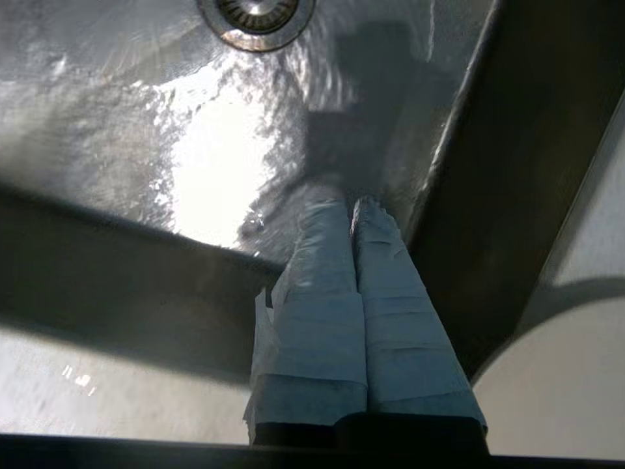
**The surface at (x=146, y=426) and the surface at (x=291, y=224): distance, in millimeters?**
Somewhere around 253 millimeters.

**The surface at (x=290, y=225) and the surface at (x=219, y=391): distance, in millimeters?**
Somewhere around 228 millimeters.

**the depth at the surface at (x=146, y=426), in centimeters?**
26.7 centimeters, roughly.

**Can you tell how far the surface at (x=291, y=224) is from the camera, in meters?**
I'd estimate 0.463 meters.

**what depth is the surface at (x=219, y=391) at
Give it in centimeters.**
I'd estimate 26.6 centimeters.

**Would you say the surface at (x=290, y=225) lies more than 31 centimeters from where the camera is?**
Yes

